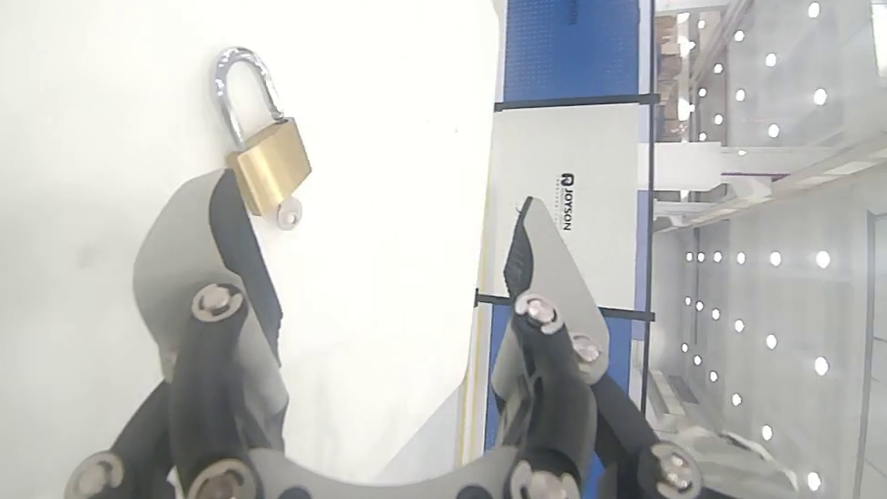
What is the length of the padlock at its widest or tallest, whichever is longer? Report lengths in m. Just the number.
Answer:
0.098
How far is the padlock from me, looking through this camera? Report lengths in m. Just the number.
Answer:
0.218
